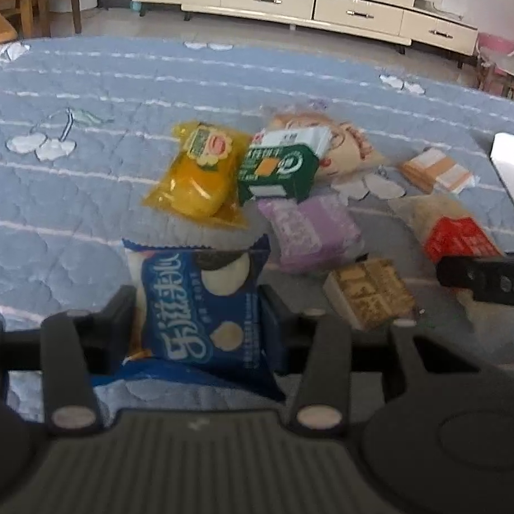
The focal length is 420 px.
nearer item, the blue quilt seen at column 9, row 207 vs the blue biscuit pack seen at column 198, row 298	The blue biscuit pack
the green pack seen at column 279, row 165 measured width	6 centimetres
